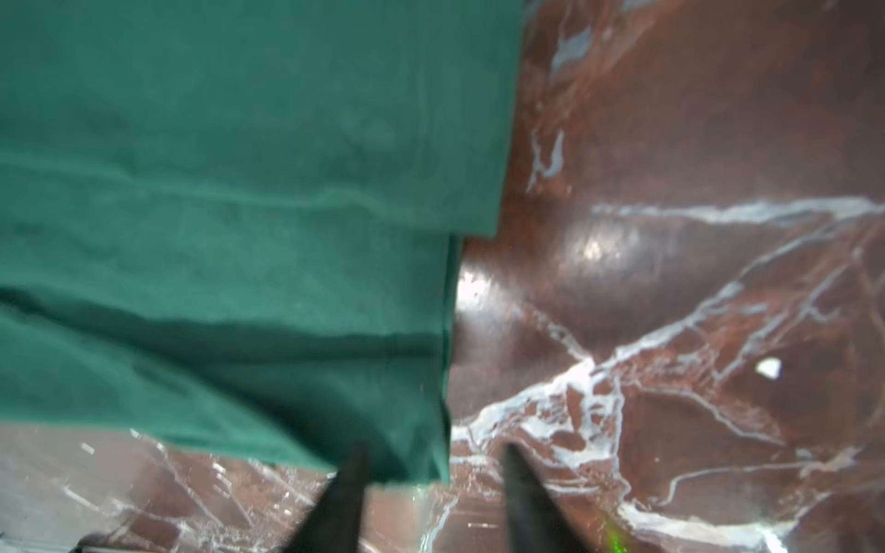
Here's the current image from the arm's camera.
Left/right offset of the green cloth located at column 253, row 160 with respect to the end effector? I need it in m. About 0.043 metres to the left, I think.
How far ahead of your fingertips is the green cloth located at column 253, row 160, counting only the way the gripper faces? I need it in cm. It's 2.0 centimetres.
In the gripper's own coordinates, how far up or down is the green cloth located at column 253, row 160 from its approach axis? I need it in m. Go 0.077 metres up.
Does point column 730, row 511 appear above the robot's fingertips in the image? No.
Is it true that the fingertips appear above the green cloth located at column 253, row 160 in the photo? No.
